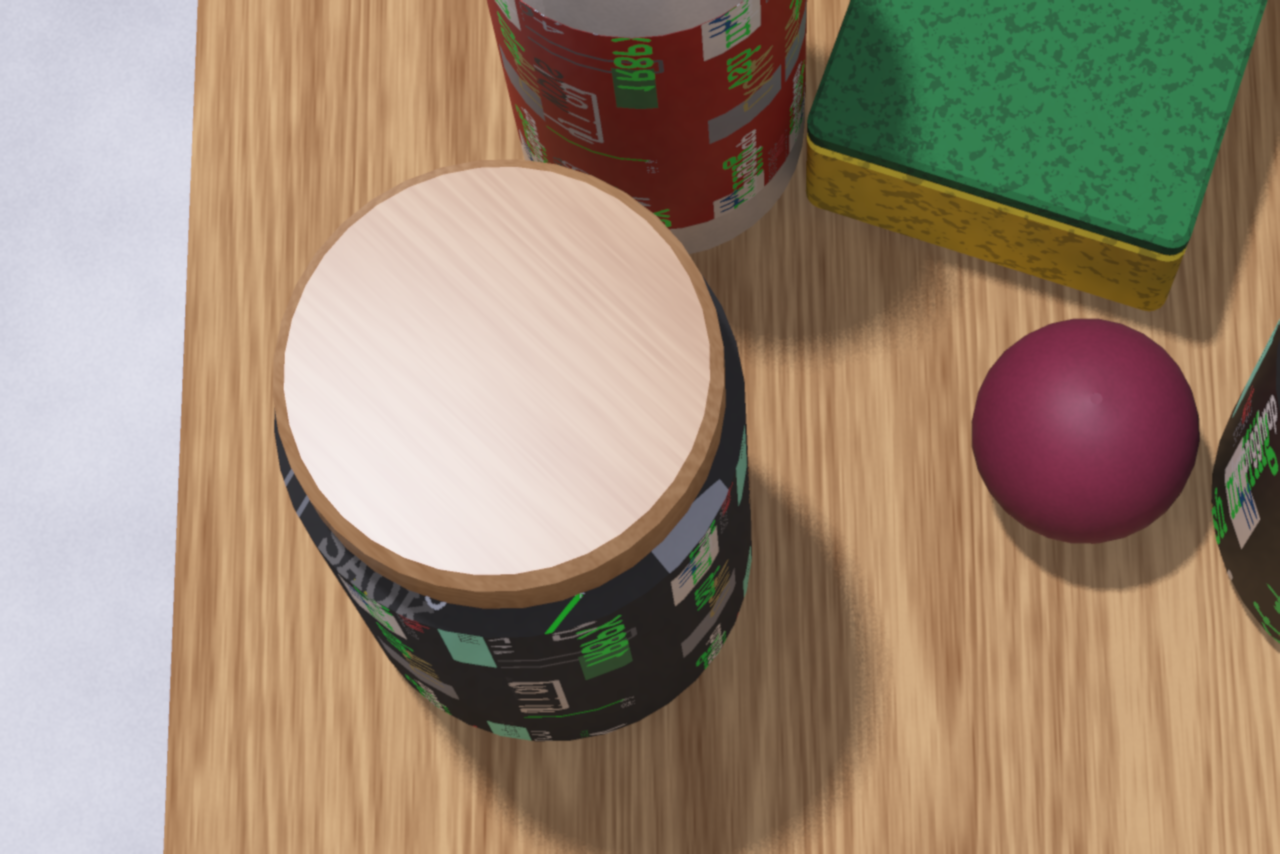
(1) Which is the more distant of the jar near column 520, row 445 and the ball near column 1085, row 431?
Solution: ball
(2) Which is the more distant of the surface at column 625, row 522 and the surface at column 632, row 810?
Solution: surface at column 632, row 810
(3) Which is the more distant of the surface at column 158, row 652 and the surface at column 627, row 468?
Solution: surface at column 158, row 652
